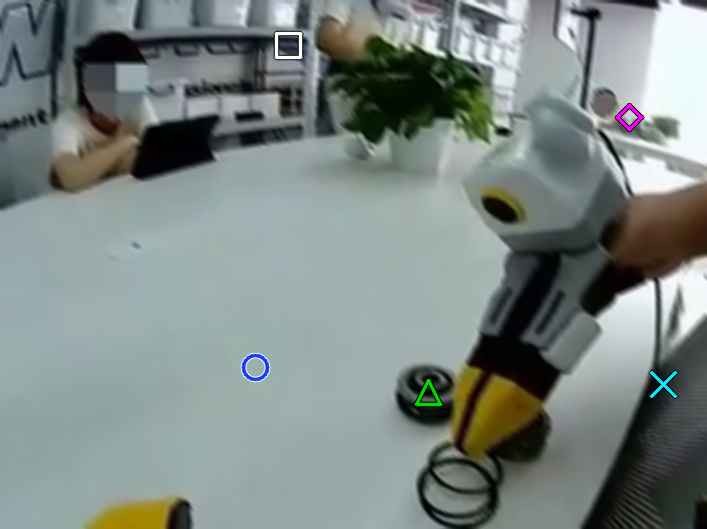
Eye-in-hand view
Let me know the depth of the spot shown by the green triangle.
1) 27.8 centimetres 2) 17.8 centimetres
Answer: 1
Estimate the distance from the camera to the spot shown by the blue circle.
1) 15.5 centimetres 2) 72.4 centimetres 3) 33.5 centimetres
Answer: 3
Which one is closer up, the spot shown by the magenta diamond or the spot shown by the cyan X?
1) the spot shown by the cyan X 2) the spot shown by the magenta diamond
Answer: 1
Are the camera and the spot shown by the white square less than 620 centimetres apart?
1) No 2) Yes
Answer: 2
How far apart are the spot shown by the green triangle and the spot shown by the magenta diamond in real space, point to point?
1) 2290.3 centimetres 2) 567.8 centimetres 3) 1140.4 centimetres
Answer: 2
